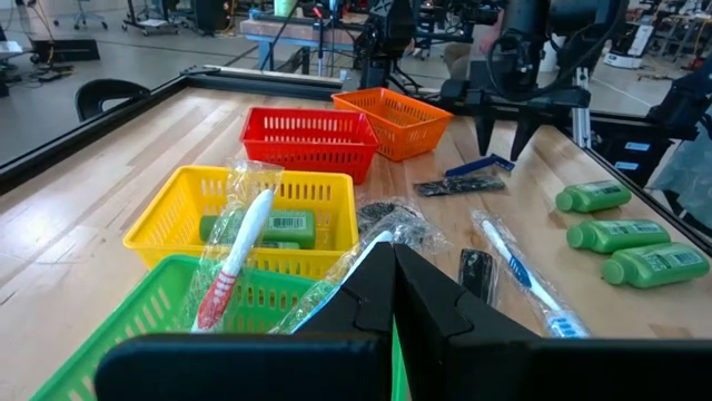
From where the picture was taken, the green bottle located at (278,227) is about 0.331 m away.
From the viewpoint of this photo, the point at (59,379) is 0.163 m away.
The range from the camera to the point at (651,301) is 0.333 m.
The depth of the point at (477,68) exceeds that of the point at (590,280) by 0.095 m.
